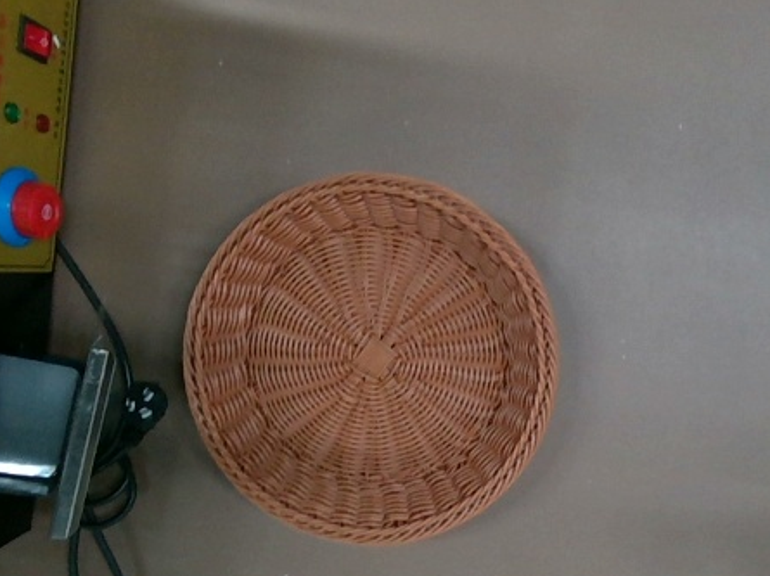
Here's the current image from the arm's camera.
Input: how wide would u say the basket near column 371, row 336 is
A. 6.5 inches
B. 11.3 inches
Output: B.
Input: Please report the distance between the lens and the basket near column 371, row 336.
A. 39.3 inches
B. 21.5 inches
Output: B.
